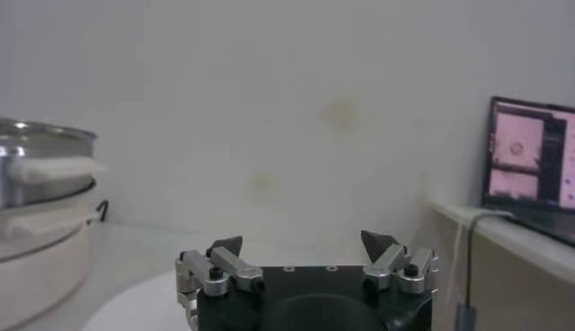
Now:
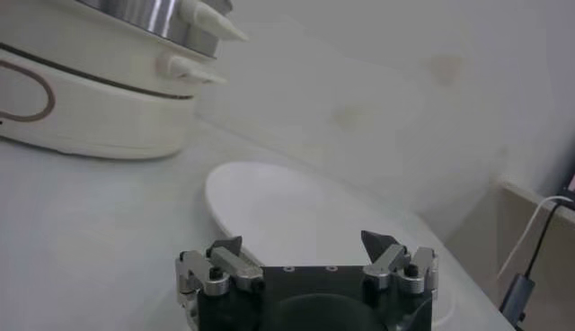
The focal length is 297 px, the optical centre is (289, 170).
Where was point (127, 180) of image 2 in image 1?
out of view
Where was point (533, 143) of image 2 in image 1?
[444, 161]
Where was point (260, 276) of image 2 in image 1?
on the gripper
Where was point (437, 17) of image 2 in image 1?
[319, 74]
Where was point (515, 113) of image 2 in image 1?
[418, 139]
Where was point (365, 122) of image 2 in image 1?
[284, 185]
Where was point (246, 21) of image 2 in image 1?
[144, 122]
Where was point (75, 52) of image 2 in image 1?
out of view
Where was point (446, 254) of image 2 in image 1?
hidden
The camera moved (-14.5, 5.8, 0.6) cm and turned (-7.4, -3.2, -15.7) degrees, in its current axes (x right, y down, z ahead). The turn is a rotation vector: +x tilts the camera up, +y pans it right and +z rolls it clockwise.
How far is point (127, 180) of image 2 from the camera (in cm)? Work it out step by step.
Same point in image 1: out of view, so can't triangulate
Depth ≈ 31.9 cm
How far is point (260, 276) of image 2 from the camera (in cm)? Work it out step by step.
Same point in image 1: it moves with the camera, so can't triangulate
Depth ≈ 15.1 cm
